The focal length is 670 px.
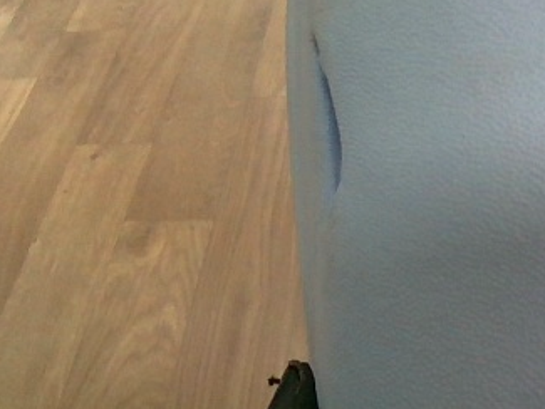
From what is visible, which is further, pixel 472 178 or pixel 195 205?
pixel 195 205

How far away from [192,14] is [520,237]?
1.03 meters

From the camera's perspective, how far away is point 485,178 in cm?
6.6

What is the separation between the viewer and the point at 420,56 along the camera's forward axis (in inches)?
2.85

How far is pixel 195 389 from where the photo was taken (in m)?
0.62

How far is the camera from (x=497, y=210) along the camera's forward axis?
65 mm

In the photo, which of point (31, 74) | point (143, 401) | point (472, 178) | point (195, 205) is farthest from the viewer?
point (31, 74)

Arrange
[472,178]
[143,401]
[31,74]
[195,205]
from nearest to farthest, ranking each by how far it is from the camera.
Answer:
[472,178] < [143,401] < [195,205] < [31,74]

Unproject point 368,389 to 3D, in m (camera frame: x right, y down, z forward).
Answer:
(0.010, 0.020, 0.072)

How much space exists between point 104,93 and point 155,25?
0.16 metres

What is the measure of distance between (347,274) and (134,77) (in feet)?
3.07

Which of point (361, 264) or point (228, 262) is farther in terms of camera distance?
point (228, 262)

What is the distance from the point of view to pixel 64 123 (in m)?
0.93

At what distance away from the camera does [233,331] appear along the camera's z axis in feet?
2.14

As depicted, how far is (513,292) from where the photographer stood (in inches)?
2.57

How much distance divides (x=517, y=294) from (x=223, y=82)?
0.87 meters

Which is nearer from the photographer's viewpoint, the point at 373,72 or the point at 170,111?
the point at 373,72

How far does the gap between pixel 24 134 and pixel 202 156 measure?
11.17 inches

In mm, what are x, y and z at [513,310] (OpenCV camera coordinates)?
(24, 10, 65)

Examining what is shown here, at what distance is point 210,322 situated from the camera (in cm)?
66.7

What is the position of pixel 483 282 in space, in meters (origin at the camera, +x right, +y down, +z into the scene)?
(0.021, 0.008, 0.066)

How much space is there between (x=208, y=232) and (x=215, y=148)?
5.26 inches

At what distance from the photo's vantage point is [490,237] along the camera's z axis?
2.58 inches
